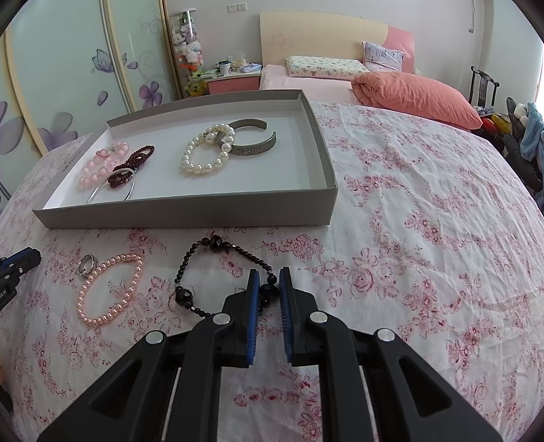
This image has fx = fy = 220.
Range to the point at (275, 47) (centimetres)? No need to be exact. Answer: 151 cm.
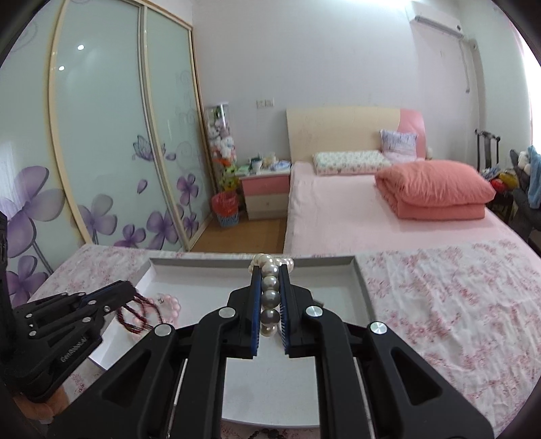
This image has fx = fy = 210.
Range to the point at (277, 286) (centimetres)? No need to be exact. Answer: 11 cm.
